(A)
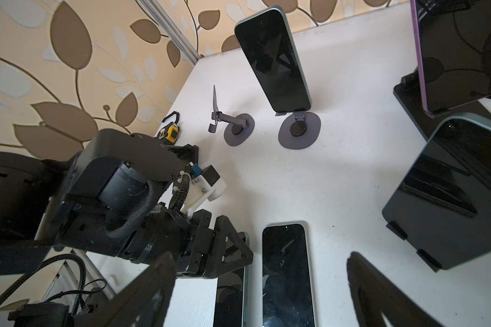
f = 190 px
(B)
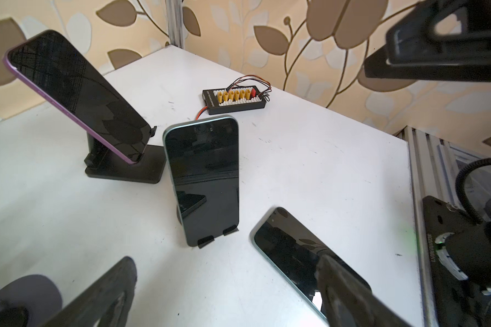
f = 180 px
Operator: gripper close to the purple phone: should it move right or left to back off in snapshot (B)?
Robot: right
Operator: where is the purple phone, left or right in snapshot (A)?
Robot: right
